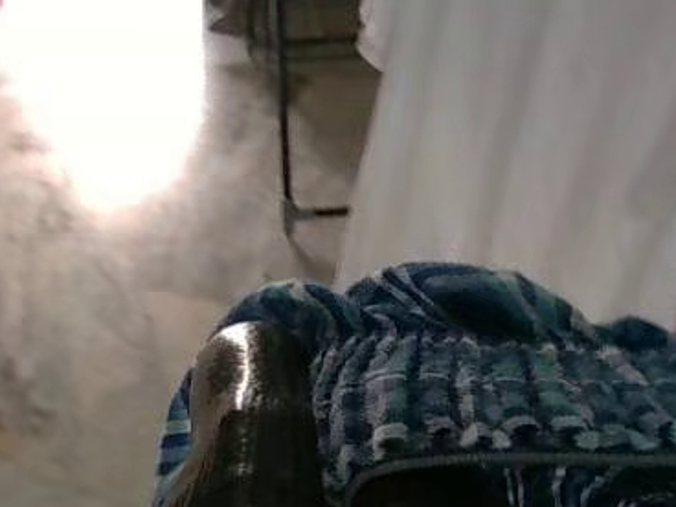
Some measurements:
### The spot @ (550, 412) — depth, in inches?
2.9 inches

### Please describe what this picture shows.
A blue patterned, gathered cloth with pale stripes sits in the foreground beside a shiny dark object, with white draped fabric, a thin dark metal frame and a very bright patch on a mottled pale surface behind.

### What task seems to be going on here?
Possibly handling cloth or clothing

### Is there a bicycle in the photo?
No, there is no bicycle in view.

### Would point (298, 447) be more than 1 inch from the camera in this shot?
Yep

